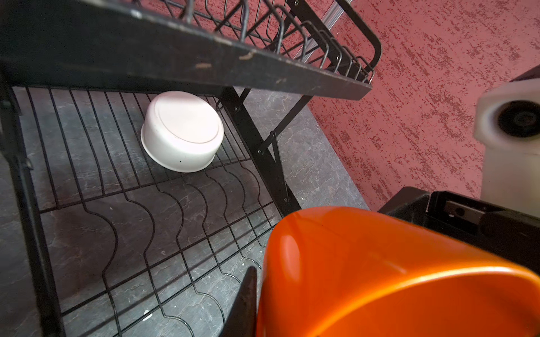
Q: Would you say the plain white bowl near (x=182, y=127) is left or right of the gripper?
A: left
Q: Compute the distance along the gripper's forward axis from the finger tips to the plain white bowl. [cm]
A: 18.3 centimetres
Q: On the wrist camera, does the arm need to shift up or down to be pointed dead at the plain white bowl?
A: up
